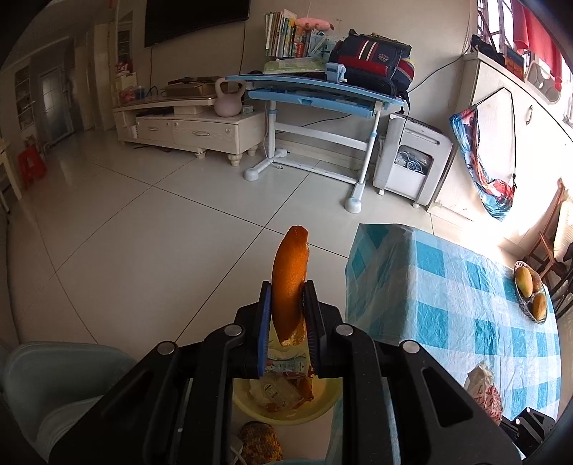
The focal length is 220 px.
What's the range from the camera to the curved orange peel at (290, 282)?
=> 11.2 cm
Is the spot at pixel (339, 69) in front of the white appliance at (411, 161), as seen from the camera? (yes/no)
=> yes
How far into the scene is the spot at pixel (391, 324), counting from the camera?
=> 23.0 cm
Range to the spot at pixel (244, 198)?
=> 109.1 cm
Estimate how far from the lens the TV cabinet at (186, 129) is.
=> 125.8 cm
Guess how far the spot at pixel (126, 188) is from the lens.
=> 112.5 cm
